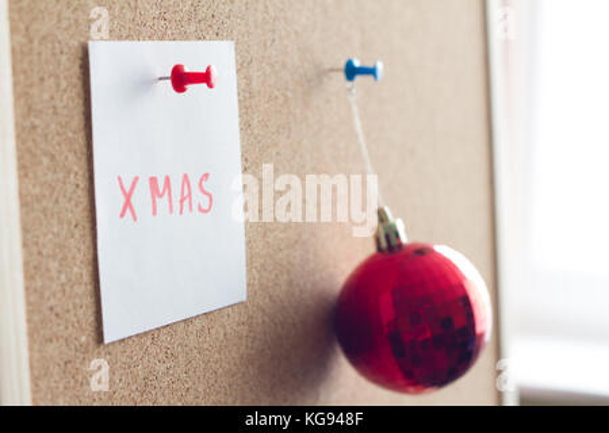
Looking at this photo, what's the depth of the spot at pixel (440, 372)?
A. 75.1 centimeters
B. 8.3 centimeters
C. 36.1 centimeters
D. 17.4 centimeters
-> C.
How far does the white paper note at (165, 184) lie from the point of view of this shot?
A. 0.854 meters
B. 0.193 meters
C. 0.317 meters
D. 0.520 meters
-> C.
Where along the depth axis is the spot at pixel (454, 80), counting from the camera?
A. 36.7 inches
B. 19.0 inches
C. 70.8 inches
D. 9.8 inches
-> B.
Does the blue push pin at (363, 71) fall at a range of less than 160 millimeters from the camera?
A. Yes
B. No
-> B.
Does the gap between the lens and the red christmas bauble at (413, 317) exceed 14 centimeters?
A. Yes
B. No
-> A.
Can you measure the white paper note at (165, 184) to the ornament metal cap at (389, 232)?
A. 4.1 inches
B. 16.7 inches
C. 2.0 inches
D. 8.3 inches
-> A.
